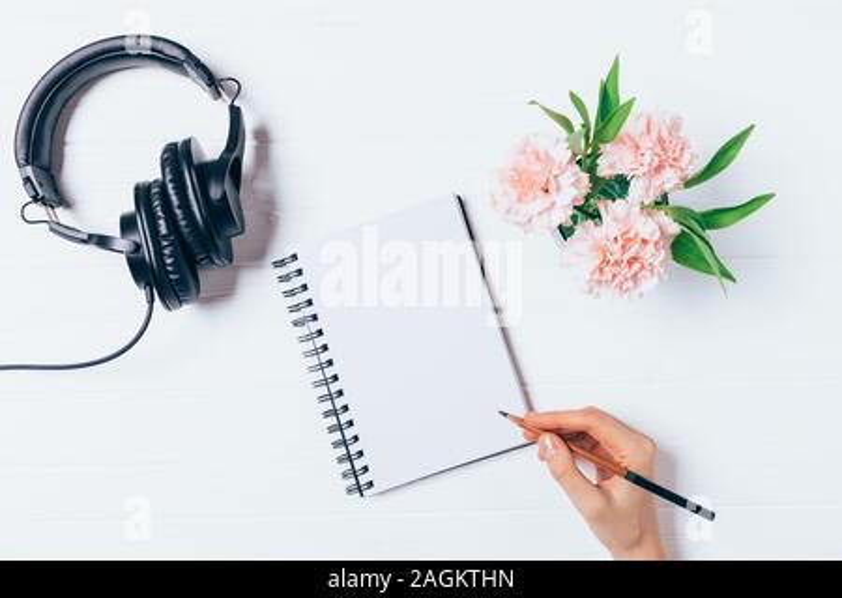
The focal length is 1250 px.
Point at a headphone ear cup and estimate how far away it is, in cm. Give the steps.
Position in the image: (165, 249)
Opposite edges: (143, 184), (182, 303)
Size in pixels = √((182 - 143)² + (303 - 184)²) = 125 px
Physical size ≈ 9.5 cm
Distance = focal length × physical size / size in pixels = 1250 × 9.5 / 125 = 95.0 cm
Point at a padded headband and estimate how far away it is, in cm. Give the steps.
Position in the image: (79, 79)
Opposite edges: (15, 152), (169, 40)
Size in pixels = √((169 - 15)² + (152 - 40)²) = 190 px
Physical size ≈ 14.9 cm
Distance = focal length × physical size / size in pixels = 1250 × 14.9 / 190 = 98.0 cm
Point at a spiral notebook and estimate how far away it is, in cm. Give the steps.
Position in the image: (401, 346)
Opposite edges: (371, 223), (435, 473)
Size in pixels = √((435 - 371)² + (473 - 223)²) = 258 px
Physical size ≈ 21.1 cm
Distance = focal length × physical size / size in pixels = 1250 × 21.1 / 258 = 102.2 cm
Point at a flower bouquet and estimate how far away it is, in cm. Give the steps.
Position in the image: (620, 191)
Opposite edges: (511, 157), (728, 225)
Size in pixels = √((728 - 511)² + (225 - 157)²) = 227 px
Physical size ≈ 16.1 cm
Distance = focal length × physical size / size in pixels = 1250 × 16.1 / 227 = 88.7 cm
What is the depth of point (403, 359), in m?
1.022
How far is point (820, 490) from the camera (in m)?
1.023
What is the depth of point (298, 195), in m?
1.026
